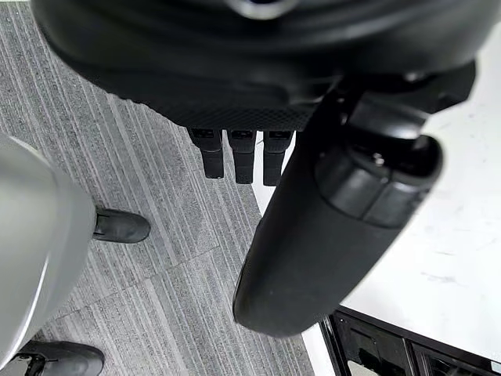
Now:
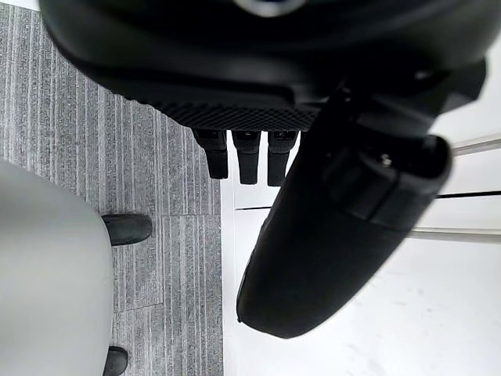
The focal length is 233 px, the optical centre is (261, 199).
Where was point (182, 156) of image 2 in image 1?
hidden
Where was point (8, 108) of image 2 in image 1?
[22, 103]
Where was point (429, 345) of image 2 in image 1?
[477, 140]
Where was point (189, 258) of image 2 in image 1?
[229, 203]
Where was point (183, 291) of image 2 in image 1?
[233, 231]
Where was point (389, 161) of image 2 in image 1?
on the gripper
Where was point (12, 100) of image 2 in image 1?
[23, 95]
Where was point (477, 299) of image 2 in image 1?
out of view
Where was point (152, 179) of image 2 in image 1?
[173, 139]
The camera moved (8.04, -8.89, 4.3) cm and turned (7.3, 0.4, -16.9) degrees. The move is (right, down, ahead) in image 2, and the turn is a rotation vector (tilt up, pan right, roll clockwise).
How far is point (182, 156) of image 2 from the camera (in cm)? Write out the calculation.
In image 1: hidden, so can't triangulate
Estimated depth ≈ 60.5 cm
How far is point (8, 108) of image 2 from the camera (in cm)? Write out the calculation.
In image 1: (22, 103)
Lens distortion: too large to triangulate
Estimated depth ≈ 44.6 cm
